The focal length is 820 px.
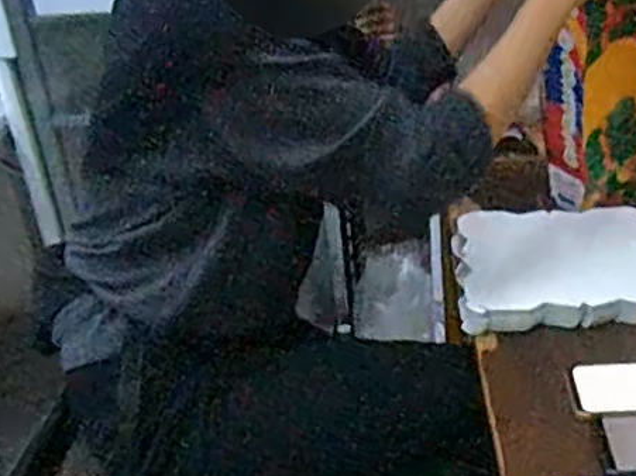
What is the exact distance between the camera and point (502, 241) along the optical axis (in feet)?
3.26

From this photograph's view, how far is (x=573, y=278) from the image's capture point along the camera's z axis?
2.922 ft

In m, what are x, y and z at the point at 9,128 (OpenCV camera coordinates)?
(-0.590, -0.209, 1.635)

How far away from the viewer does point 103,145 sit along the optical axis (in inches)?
34.23

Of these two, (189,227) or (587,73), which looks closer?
(189,227)

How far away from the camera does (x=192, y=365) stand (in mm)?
882

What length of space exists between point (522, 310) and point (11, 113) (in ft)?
3.82

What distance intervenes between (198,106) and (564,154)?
1.606ft

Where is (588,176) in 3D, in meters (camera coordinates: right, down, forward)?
(0.347, -0.079, 1.030)

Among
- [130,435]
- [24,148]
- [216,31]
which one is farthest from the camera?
[24,148]

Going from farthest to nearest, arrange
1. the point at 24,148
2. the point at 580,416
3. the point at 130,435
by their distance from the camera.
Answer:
the point at 24,148 > the point at 130,435 > the point at 580,416

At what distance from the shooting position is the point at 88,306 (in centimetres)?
88.6

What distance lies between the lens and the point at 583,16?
3.095ft

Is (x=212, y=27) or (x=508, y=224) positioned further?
(x=508, y=224)

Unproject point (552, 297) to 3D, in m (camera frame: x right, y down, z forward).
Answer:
(0.250, 0.064, 0.857)

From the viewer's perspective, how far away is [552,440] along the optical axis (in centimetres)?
69.6

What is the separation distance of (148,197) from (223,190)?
8.0 cm

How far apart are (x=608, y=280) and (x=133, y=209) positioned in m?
0.51

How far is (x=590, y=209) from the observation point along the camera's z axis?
3.437 feet

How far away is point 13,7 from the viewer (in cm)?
156.1

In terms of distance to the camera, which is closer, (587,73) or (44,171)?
(587,73)

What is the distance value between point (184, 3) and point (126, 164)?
172 millimetres

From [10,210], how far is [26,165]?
0.308ft
